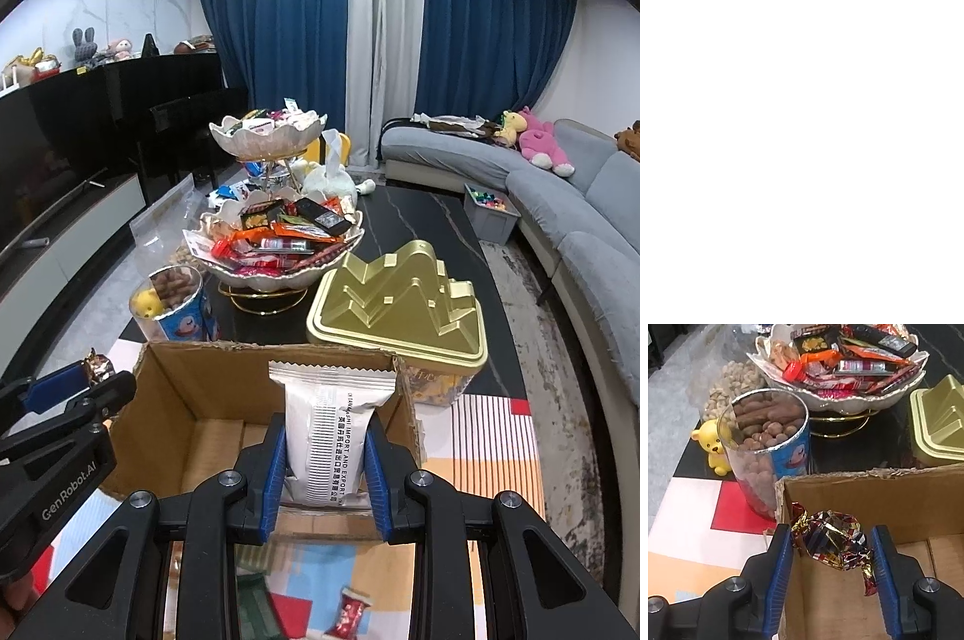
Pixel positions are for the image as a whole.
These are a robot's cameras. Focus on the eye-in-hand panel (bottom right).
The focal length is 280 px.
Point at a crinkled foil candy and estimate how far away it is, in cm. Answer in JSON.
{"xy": [830, 543], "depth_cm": 10.8}
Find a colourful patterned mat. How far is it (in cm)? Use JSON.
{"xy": [685, 543], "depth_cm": 33.2}
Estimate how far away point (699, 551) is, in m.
0.326
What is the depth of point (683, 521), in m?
0.352
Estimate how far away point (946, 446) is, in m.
0.298
